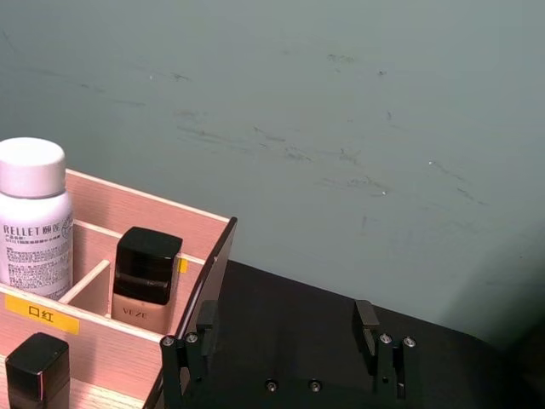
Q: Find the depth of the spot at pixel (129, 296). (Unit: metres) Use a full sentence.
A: From the lens, the spot at pixel (129, 296) is about 0.225 m away.
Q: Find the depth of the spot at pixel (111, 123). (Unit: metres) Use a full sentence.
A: From the lens, the spot at pixel (111, 123) is about 0.434 m away.
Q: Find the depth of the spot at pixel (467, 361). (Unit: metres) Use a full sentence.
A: From the lens, the spot at pixel (467, 361) is about 0.413 m away.
